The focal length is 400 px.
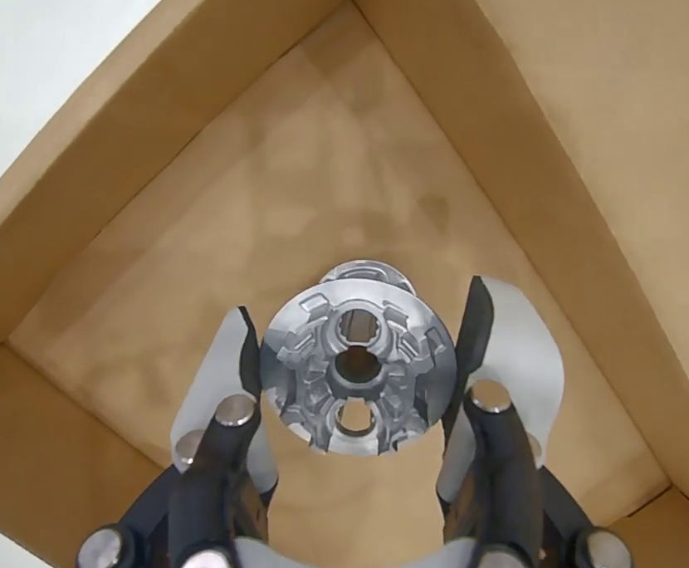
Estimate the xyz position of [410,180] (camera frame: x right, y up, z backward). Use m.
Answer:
(0.026, 0.042, -0.163)

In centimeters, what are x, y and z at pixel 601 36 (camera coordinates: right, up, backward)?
(5.7, 5.6, -8.2)

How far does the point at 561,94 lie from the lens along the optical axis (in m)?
0.089

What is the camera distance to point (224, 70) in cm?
12.3

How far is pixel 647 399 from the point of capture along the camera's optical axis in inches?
6.39

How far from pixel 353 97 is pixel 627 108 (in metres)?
0.098

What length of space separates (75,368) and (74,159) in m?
0.125

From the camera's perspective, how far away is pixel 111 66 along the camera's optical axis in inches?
3.42

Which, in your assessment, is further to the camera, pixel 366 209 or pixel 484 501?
pixel 366 209

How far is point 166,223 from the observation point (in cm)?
16.8

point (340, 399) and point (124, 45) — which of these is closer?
point (124, 45)

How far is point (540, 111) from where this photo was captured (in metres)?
0.092

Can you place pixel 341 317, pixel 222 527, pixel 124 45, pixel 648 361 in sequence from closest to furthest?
1. pixel 222 527
2. pixel 124 45
3. pixel 341 317
4. pixel 648 361

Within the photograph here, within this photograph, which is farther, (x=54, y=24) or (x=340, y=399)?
(x=54, y=24)

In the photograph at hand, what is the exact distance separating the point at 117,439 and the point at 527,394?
19.5 centimetres

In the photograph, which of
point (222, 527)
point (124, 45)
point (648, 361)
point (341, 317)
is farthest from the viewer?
point (648, 361)

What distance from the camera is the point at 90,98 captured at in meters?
0.089

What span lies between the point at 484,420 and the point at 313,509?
176 millimetres

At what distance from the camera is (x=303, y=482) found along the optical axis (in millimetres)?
212

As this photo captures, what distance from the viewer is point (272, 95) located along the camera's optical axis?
15.5 centimetres

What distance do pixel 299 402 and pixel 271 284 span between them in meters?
0.072

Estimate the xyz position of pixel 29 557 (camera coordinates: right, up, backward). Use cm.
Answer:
(-18.2, -15.7, -22.6)

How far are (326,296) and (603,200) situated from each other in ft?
0.258
